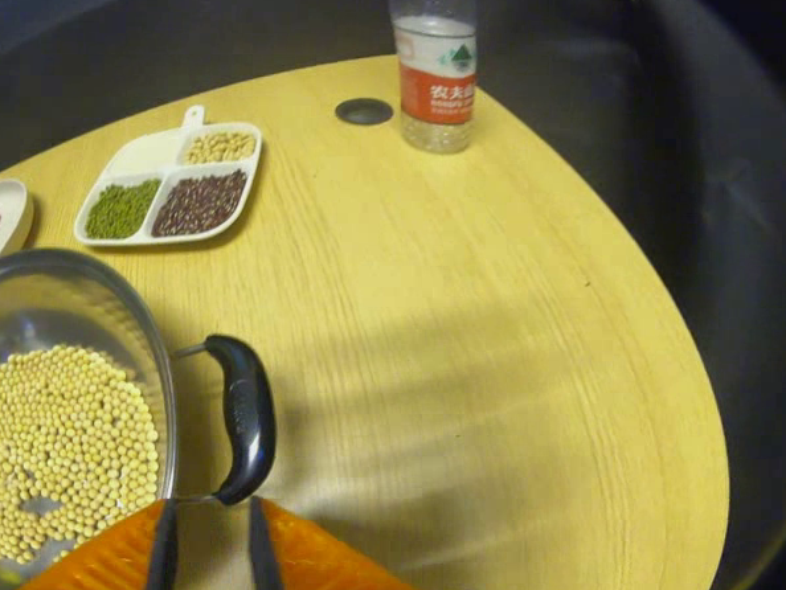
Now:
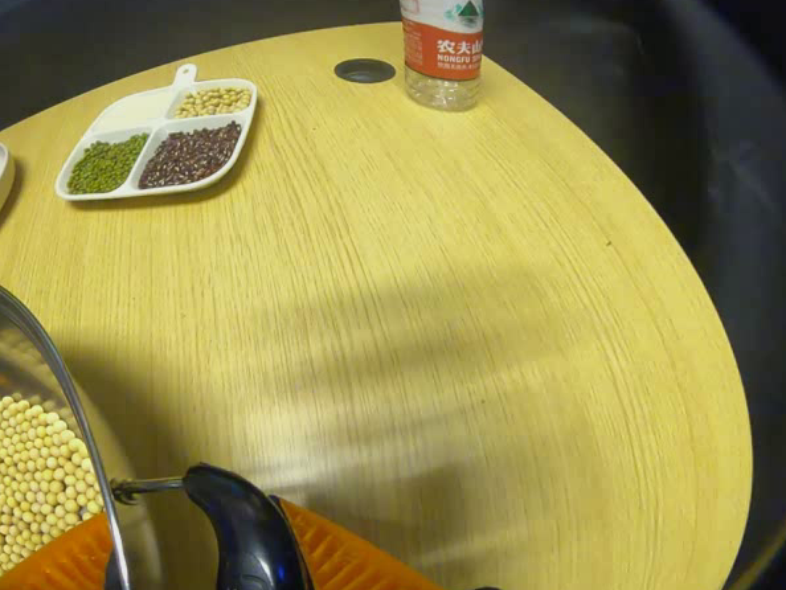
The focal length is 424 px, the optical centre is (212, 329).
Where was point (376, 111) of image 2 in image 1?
[373, 156]
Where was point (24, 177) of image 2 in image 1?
[42, 217]
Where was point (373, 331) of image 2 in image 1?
[362, 374]
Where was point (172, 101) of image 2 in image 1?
[182, 145]
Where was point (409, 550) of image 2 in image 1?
[391, 557]
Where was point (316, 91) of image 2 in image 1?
[318, 135]
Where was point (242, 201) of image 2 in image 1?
[247, 250]
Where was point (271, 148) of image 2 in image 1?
[275, 197]
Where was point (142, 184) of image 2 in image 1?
[155, 232]
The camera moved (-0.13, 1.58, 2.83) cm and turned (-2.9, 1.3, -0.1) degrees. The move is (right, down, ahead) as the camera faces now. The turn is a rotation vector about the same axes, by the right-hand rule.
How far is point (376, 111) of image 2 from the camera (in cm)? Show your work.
Match in image 1: (373, 156)
Lens distortion: too large to triangulate
Depth ≈ 27.3 cm
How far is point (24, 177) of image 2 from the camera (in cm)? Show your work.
Match in image 1: (42, 217)
Lens distortion: too large to triangulate
Depth ≈ 37.8 cm
